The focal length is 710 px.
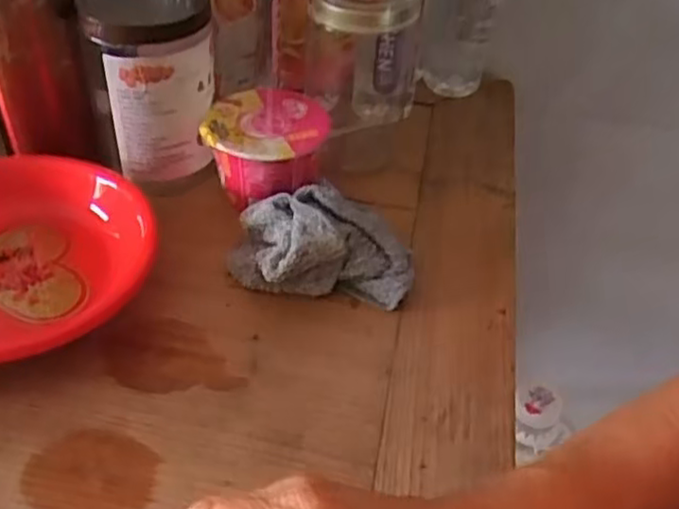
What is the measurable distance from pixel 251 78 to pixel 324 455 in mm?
399

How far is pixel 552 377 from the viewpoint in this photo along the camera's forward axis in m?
1.075

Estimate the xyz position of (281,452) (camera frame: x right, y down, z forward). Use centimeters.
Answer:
(-3.5, 11.9, 42.7)

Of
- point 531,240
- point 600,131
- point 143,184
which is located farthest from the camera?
point 531,240

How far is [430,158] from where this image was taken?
65.3cm

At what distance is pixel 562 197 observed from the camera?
0.849 metres

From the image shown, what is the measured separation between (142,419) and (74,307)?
101 mm

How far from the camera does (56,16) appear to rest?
1.663 feet

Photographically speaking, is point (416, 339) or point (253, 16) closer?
point (416, 339)

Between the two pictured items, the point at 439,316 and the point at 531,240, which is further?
the point at 531,240

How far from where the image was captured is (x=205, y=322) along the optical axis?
0.491 metres

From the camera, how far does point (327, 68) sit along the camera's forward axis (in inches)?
28.19

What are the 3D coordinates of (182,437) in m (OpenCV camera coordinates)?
(-0.094, 0.110, 0.427)

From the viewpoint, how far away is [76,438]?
0.419m

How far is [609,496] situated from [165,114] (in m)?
0.395

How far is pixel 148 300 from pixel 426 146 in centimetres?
30.2

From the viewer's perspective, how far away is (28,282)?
1.609ft

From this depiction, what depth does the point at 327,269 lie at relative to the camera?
1.658 ft

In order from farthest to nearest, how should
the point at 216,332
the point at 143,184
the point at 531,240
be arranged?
the point at 531,240 > the point at 143,184 > the point at 216,332

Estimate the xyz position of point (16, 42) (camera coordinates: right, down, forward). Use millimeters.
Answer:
(-233, -153, 508)

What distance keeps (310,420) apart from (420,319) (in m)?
0.114

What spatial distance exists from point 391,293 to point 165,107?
0.719 ft

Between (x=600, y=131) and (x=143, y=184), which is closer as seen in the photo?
(x=143, y=184)
